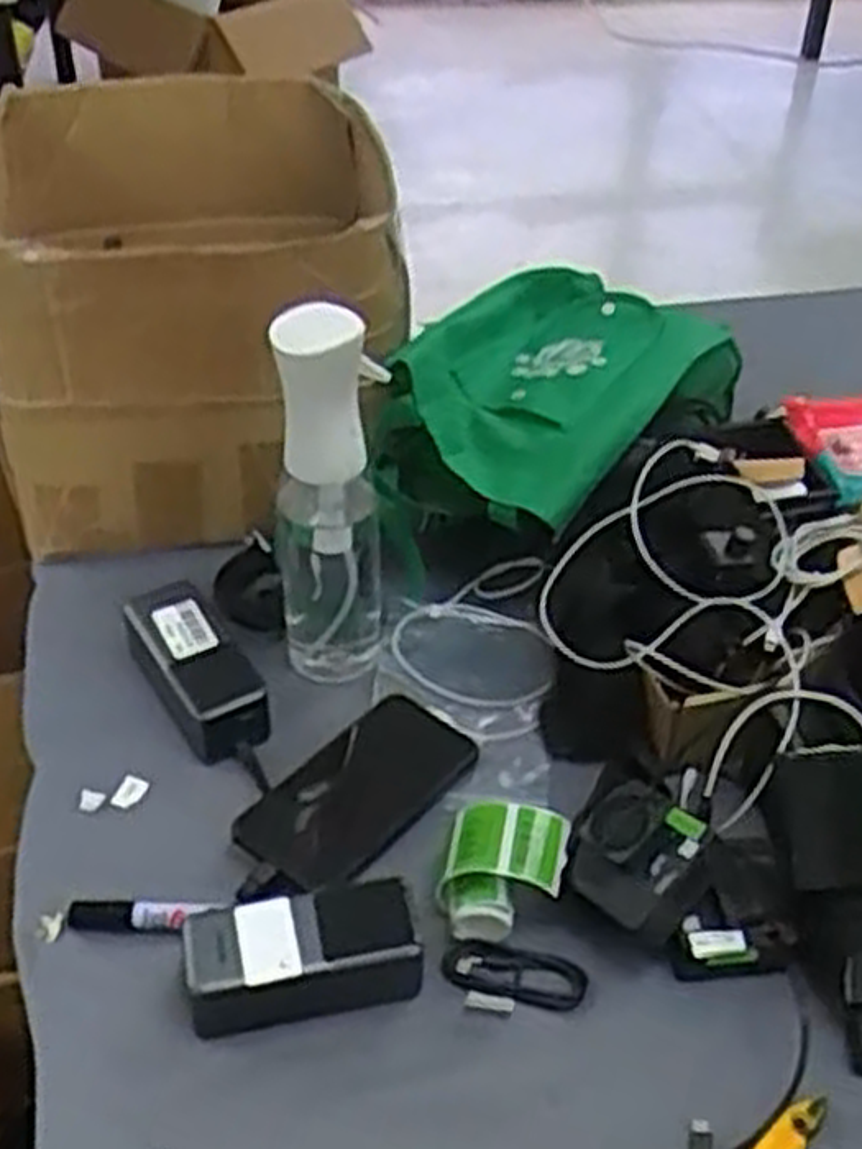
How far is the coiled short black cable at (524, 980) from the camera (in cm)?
74.4
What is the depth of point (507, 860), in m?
0.74
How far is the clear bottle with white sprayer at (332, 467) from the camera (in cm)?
83.0
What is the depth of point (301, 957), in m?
0.69
